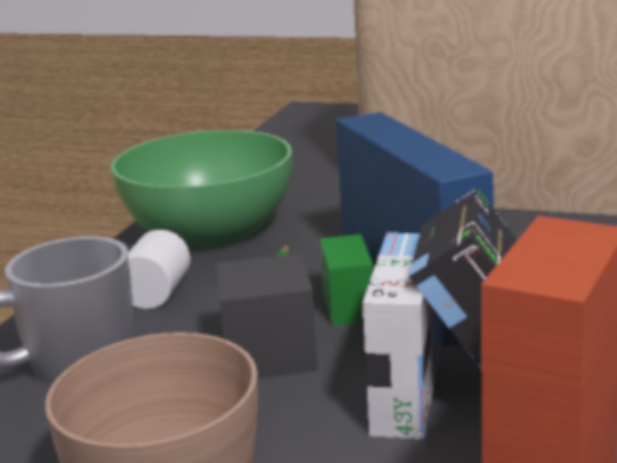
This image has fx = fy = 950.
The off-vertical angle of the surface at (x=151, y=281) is 0°.
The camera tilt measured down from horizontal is 23°.
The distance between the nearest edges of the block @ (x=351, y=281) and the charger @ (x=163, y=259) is 10.3 centimetres.
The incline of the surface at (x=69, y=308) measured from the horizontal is 89°.
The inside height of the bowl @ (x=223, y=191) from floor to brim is 6.2 centimetres.
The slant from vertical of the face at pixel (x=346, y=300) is 0°.
